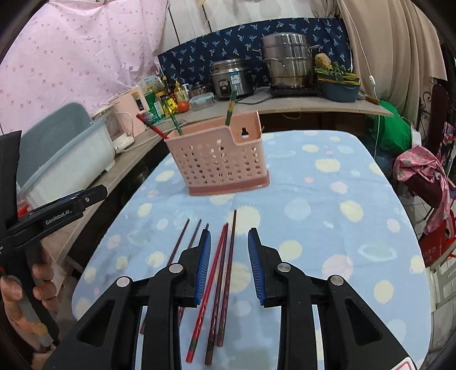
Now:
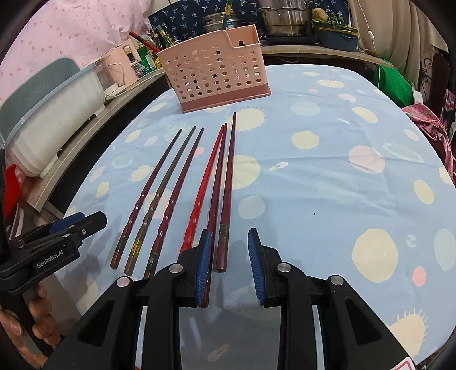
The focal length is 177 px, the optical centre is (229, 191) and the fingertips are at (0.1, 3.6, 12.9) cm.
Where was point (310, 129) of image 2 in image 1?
[297, 237]
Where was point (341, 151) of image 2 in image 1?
[317, 262]
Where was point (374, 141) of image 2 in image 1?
[351, 246]
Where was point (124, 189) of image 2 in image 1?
[143, 271]
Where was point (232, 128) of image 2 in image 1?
[232, 230]
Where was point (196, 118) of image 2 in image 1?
[201, 207]
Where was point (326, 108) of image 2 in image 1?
[316, 207]
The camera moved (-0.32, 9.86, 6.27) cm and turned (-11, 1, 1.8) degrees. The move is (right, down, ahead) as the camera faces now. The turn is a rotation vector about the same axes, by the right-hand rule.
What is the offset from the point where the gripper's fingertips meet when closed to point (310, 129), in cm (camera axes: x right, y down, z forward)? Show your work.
In image 1: (297, 237)
Lens distortion: too large to triangulate
Estimated depth ≈ 20.1 cm
Right of the camera ≈ 10.4 cm
Down from the camera ≈ -8.0 cm
Offset = (right, down, depth) - fingertips = (10.4, -8.0, 20.1) - (0.1, 3.6, 12.9) = (10.3, -11.6, 7.2) cm
Would closing now pinch that exact spot? no
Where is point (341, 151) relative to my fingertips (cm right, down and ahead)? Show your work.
In image 1: (317, 262)
Lens distortion: too large to triangulate
Estimated depth ≈ 16.5 cm
Right of the camera ≈ 12.6 cm
Down from the camera ≈ -4.5 cm
Offset = (right, down, depth) - fingertips = (12.6, -4.5, 16.5) - (0.1, 3.6, 12.9) = (12.5, -8.1, 3.6) cm
Would closing now pinch that exact spot? no
